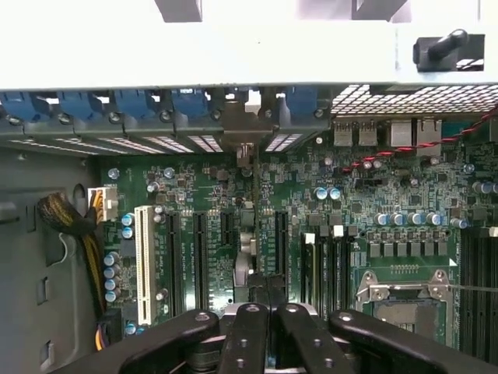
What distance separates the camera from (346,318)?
0.100 m

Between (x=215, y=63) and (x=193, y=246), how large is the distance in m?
0.173

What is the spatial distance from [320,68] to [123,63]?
5.2cm

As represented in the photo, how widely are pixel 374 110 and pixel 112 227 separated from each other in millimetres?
201

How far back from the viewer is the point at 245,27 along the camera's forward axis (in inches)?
3.18

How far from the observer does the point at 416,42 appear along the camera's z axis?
8.2 cm

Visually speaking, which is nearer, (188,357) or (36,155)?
(188,357)

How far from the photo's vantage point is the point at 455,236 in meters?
0.236

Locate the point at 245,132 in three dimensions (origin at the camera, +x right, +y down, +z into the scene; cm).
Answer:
(-0.1, -2.3, 12.2)

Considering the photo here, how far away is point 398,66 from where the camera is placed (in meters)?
0.082

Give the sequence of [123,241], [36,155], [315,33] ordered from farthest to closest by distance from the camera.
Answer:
1. [123,241]
2. [36,155]
3. [315,33]

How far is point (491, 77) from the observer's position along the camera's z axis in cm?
8.4

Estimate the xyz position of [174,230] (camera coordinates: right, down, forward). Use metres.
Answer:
(-0.055, 0.029, 0.228)

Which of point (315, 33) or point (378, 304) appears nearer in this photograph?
point (315, 33)

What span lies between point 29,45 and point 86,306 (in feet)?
0.641

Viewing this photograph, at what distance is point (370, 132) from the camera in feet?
0.706

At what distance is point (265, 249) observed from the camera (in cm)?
23.2
